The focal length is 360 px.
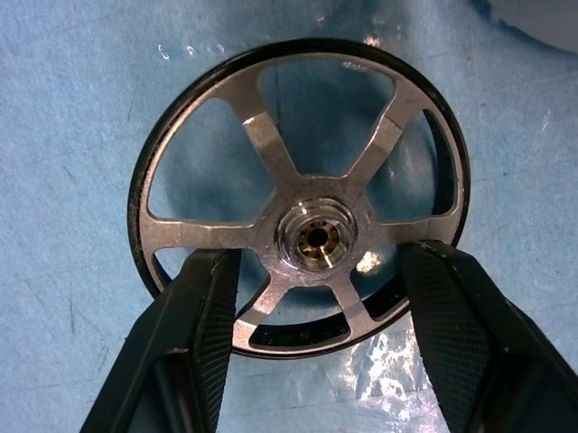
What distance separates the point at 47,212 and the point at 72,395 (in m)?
0.080

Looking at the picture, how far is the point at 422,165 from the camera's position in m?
0.103

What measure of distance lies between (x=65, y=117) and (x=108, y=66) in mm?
22

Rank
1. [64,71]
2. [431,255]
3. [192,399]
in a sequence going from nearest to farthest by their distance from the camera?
[192,399] → [431,255] → [64,71]

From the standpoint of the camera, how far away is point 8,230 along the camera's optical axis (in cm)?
12.5

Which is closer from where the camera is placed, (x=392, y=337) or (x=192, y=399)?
(x=192, y=399)

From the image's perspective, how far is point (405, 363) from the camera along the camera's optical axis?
0.124 m

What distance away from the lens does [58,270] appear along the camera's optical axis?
0.420ft

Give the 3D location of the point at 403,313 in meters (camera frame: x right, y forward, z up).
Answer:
(0.036, 0.113, -0.030)

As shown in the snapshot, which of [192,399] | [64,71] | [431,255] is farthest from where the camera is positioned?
[64,71]

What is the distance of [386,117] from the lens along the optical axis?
3.50 inches

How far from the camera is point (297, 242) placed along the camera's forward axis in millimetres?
91

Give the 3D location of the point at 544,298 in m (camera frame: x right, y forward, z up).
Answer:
(0.082, 0.114, -0.025)

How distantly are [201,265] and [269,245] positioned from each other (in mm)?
19

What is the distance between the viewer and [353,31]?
0.317 feet

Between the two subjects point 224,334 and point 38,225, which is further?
point 38,225

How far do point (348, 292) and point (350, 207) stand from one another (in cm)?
2.7

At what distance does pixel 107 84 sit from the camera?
107 millimetres

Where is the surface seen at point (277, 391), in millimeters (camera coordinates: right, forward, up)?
(-4, 134, -65)

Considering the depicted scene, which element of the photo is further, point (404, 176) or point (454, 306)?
point (404, 176)

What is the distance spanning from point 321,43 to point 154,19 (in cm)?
5.2

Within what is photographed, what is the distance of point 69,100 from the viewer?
0.359ft

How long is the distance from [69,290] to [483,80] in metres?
0.153
